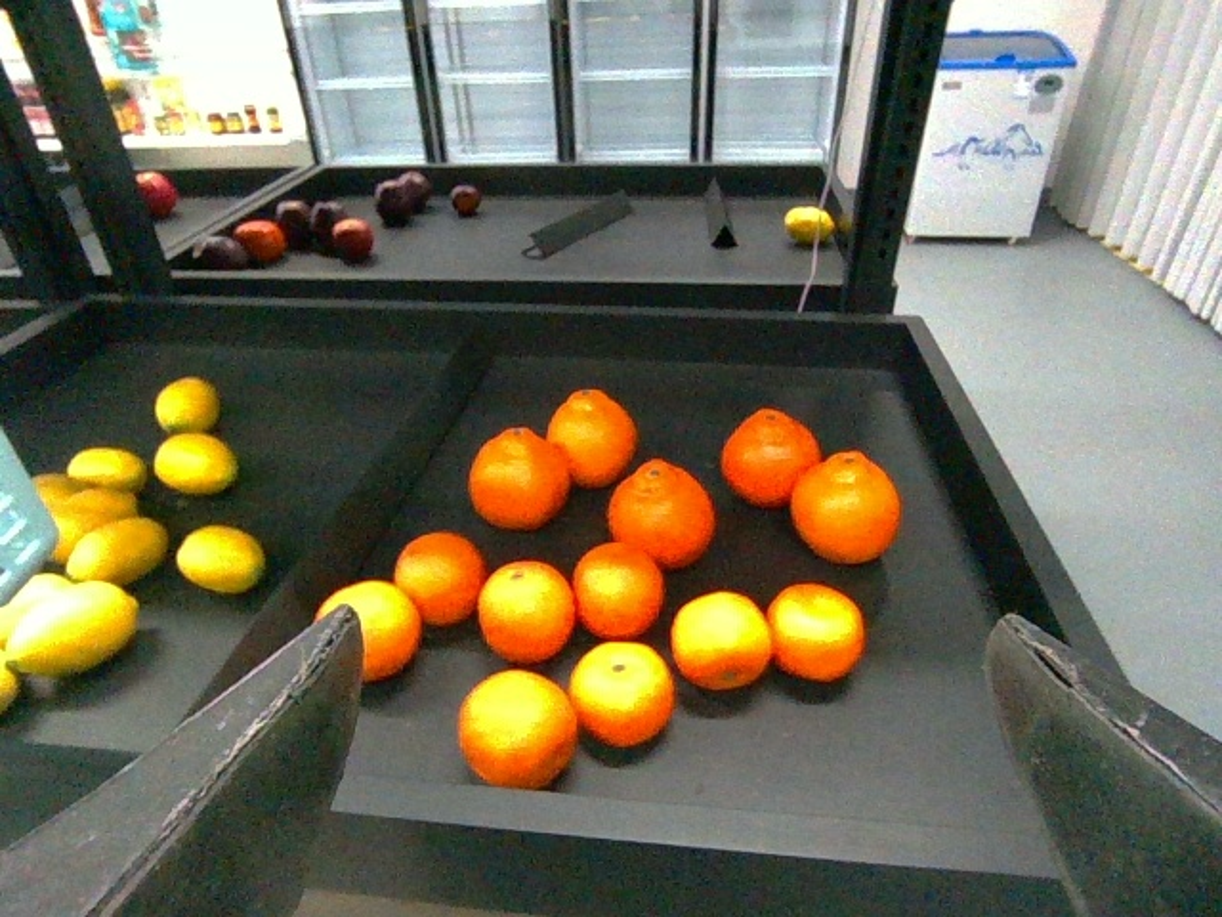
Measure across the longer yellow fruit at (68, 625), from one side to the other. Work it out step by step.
Actual size ≈ 6.6 cm
Opposite edges: (51, 596), (95, 668)
Size in the image = √((95 − 51)² + (668 − 596)²) = 84 px
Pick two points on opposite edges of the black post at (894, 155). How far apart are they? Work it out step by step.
Actual size ≈ 6.3 cm
Opposite edges: (868, 150), (916, 159)
Size in the image = √((916 − 868)² + (159 − 150)²) = 49 px
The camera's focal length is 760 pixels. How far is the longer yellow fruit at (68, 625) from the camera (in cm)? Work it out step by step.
Depth = focal length × actual size ÷ size in the image = 760 × 6.6 ÷ 84 = 59.7 cm
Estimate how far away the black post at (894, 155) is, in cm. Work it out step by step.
Depth = focal length × actual size ÷ size in the image = 760 × 6.3 ÷ 49 = 97.7 cm
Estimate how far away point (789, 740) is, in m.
0.539
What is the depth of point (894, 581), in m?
0.675
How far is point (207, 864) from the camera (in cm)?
6.8
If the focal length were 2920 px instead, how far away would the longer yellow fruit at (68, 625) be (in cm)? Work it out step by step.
Depth = focal length × actual size ÷ size in the image = 2920 × 6.6 ÷ 84 = 229.4 cm
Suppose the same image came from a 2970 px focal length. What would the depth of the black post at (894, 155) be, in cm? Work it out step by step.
Depth = focal length × actual size ÷ size in the image = 2970 × 6.3 ÷ 49 = 381.9 cm
